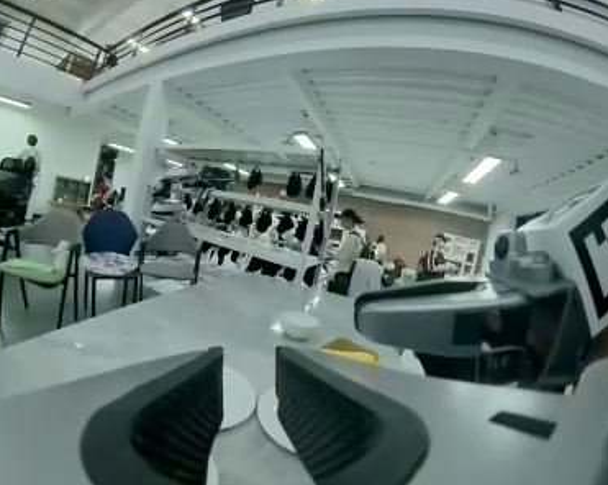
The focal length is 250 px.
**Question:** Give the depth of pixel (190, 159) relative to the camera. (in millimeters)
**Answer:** 2678 millimeters

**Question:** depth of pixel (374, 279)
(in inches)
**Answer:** 80.7 inches

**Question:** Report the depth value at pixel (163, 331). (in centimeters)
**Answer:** 46.1 centimeters

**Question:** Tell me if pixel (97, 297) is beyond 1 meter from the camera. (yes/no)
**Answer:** yes

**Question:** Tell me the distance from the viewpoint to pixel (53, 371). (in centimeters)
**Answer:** 22.5 centimeters

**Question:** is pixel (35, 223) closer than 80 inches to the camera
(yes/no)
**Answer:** yes

